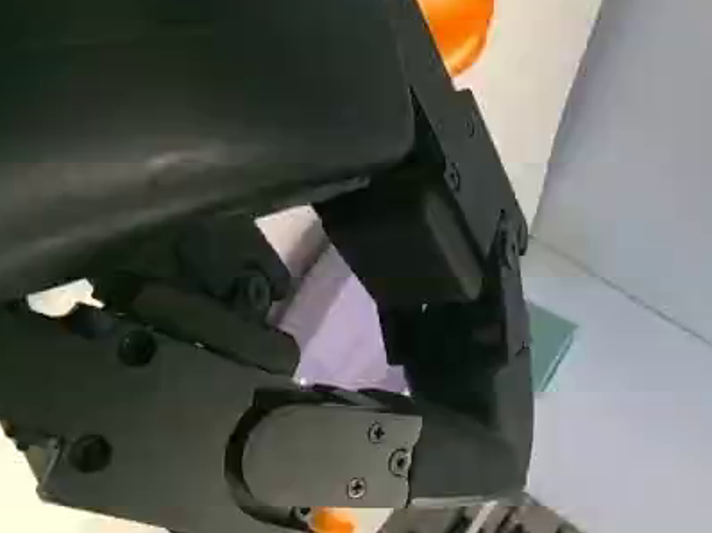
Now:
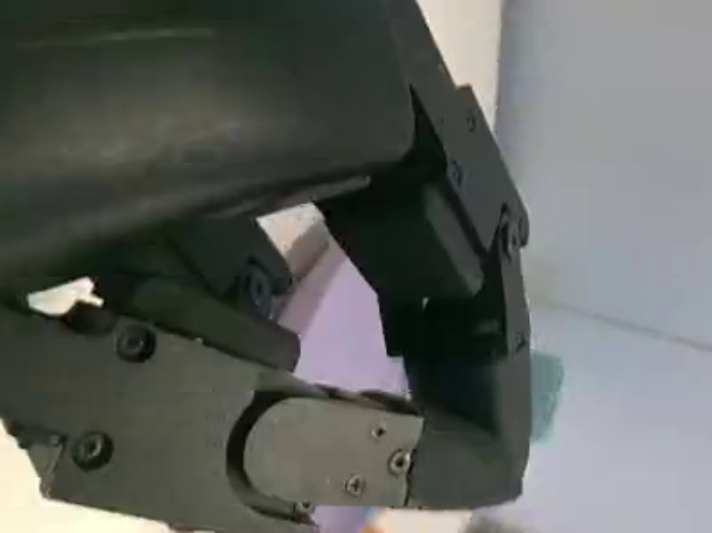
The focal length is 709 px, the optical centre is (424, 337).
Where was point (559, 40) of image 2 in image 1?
[669, 2]
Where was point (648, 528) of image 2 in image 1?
[607, 493]
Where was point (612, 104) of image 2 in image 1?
[702, 85]
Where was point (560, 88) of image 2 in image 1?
[655, 53]
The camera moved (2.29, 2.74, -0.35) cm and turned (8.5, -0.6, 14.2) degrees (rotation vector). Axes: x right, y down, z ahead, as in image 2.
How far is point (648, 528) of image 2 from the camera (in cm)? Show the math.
Same point in image 1: (607, 493)
Lens distortion: small
With the camera's turn undone = (607, 493) rotated by (-8.5, 0.6, -14.2) degrees = (670, 553)
Disparity in y = 553 - 528 = 25 px
Pixels from centre = 553 - 337 = 216 px
Depth = (focal length * move down - pixels from centre * move ahead) / disparity = (709 * 2.74 - 216 * (-0.35)) / 25 = (1942.66 - (-75.6)) / 25 = 2018.26 / 25 = 80.7 cm
